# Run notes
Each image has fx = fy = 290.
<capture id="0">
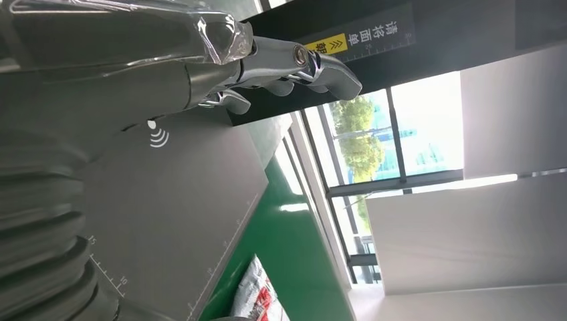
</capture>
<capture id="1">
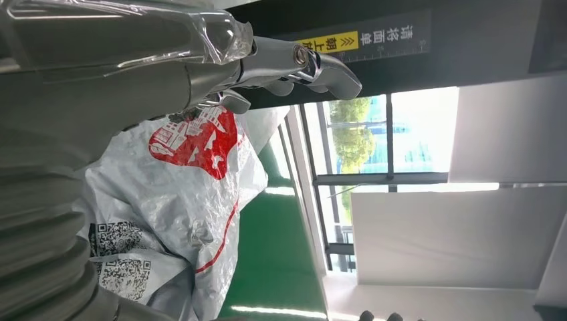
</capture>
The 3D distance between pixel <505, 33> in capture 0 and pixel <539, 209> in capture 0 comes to 2.0 m.
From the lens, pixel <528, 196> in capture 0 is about 1.7 m away.
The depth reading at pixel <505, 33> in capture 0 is 0.3 m.
